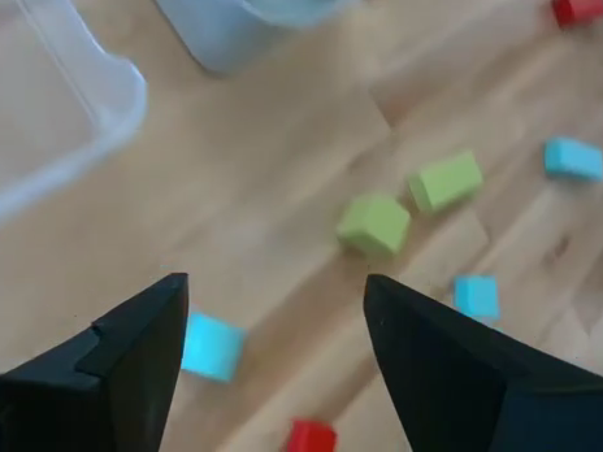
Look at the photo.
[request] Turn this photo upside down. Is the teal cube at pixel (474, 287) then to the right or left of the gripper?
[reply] left
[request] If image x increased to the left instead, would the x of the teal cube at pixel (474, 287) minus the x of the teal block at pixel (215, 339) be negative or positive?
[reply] negative
